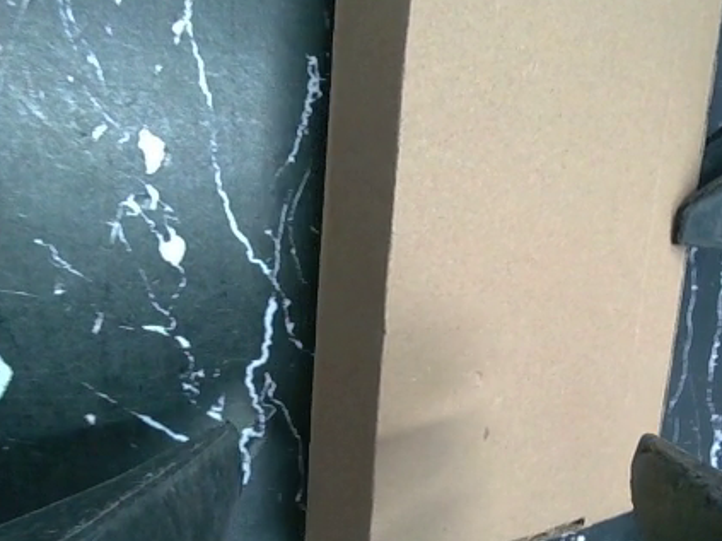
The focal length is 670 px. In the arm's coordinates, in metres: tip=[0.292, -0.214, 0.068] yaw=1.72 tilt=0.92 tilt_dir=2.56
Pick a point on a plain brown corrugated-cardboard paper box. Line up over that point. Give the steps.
Plain brown corrugated-cardboard paper box: pixel (518, 91)
Going straight down, the gripper lands at: (385, 430)
Error right in the picture ≈ 0.041 m
Error up in the picture ≈ 0.081 m
Picture right, in the arm's axes = (cos(yaw), sin(yaw)) = (cos(1.72), sin(1.72)) = (-0.149, 0.989)
Picture up, in the arm's axes = (-sin(yaw), cos(yaw)) = (-0.989, -0.149)
Move = error right · picture right + error up · picture up = 0.041 · (-0.149, 0.989) + 0.081 · (-0.989, -0.149) = (-0.086, 0.028) m
Target = tip + move = (0.292, -0.214) + (-0.086, 0.028) = (0.206, -0.186) m
Distance to move = √((-0.086)² + 0.028²) = 0.090 m
Lined up before the move (within 0.02 m)? 0.090 ≥ 0.02, so no
